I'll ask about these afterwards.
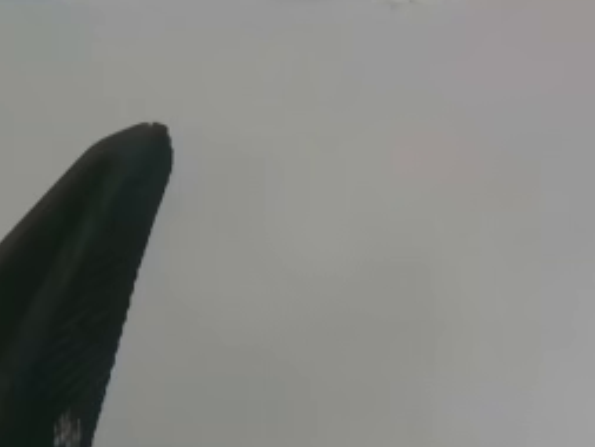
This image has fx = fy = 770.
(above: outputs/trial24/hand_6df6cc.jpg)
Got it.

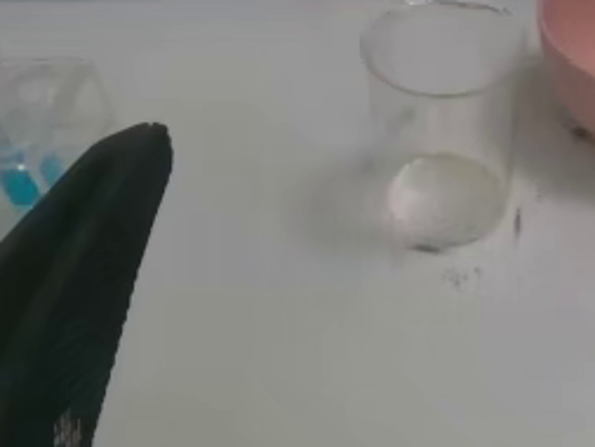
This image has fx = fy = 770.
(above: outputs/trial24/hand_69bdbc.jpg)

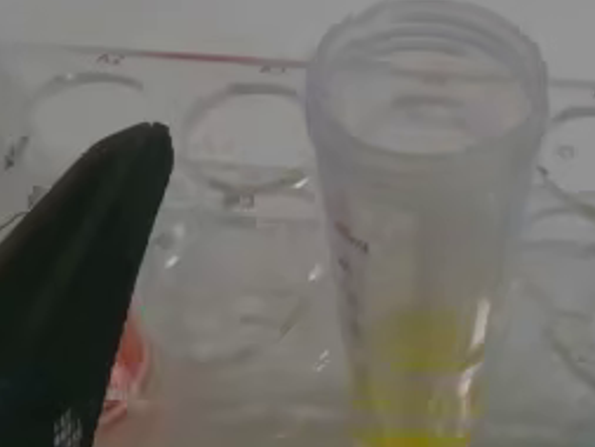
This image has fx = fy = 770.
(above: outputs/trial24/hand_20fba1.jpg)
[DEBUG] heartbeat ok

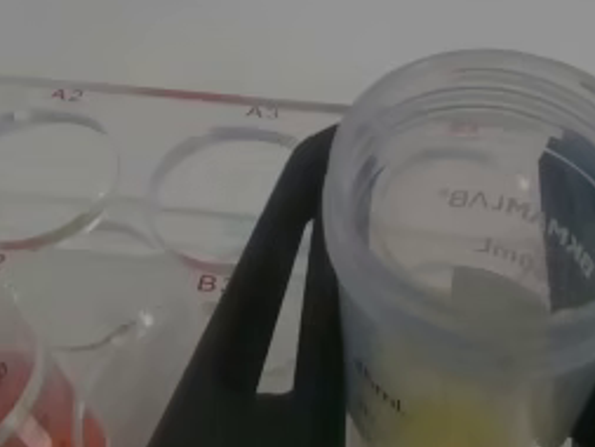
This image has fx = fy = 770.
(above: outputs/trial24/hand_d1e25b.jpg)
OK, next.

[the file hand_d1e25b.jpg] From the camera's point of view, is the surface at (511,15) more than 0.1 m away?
yep
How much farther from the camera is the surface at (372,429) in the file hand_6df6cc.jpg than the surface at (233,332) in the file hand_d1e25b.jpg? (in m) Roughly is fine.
0.16 m
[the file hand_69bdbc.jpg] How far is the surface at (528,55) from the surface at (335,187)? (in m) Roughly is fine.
0.17 m
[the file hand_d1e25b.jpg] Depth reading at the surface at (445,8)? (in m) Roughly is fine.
0.27 m
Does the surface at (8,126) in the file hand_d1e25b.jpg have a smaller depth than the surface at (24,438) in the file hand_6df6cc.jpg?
nope
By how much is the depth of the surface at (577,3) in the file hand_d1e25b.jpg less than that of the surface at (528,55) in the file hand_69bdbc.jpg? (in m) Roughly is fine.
0.24 m
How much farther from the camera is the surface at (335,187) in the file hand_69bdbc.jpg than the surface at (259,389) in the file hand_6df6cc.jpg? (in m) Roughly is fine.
0.18 m
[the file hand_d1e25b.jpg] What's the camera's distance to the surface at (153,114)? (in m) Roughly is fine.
0.25 m
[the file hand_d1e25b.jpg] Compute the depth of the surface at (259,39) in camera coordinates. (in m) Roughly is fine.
0.26 m
